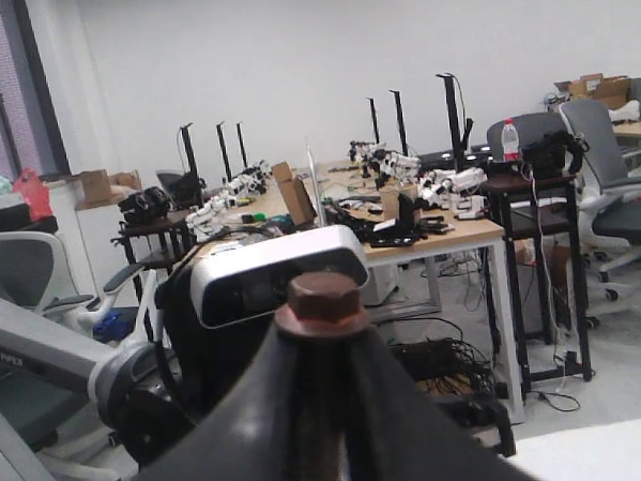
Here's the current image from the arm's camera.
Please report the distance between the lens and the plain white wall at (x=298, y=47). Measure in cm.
Roughly 434.0 cm from the viewpoint.
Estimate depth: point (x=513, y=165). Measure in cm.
Maybe 208.9 cm.
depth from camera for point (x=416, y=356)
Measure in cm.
215.4 cm.
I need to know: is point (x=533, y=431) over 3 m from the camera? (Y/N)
N.
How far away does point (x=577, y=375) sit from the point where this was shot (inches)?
The camera is 84.9 in from point (x=577, y=375).
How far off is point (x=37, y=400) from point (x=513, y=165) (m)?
About 1.981 m, straight-line.
